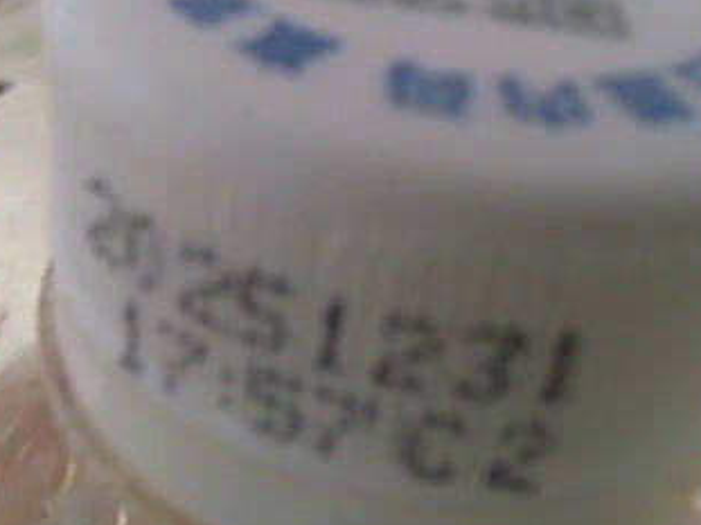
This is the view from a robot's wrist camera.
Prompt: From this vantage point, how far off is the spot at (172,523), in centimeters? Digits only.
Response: 6.3

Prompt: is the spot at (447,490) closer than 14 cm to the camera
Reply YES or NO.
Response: YES.

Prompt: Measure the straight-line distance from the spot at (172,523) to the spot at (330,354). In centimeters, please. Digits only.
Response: 1.9

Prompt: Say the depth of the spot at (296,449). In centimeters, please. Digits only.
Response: 5.7

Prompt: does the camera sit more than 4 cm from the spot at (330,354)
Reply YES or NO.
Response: YES.

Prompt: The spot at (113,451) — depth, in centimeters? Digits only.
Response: 6.4

